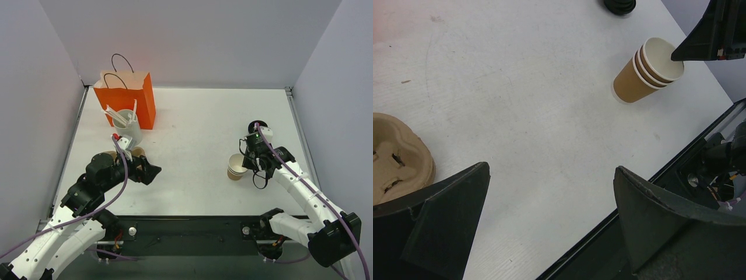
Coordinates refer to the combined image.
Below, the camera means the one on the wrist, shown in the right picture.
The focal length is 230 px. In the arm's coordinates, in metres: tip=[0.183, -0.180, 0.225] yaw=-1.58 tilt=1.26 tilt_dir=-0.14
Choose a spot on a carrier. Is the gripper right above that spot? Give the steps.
Carrier: at (399, 151)
Where the gripper would land: (500, 200)
Gap right in the picture ≈ -0.127 m
Gap up in the picture ≈ 0.043 m
Picture right, in the arm's axes = (cos(yaw), sin(yaw)) = (cos(-1.58), sin(-1.58)) = (-0.009, -1.000)
Picture up, in the arm's axes = (-sin(yaw), cos(yaw)) = (1.000, -0.009)
Move = gap right × picture right + gap up × picture up = -0.127 × (-0.009, -1.000) + 0.043 × (1.000, -0.009) = (0.044, 0.127) m
Target = tip + move = (0.183, -0.180) + (0.044, 0.127) = (0.227, -0.053) m
Distance to move = √(0.044² + 0.127²) = 0.134 m
Lined up (within 0.02 m)? 0.134 ≥ 0.02, so no
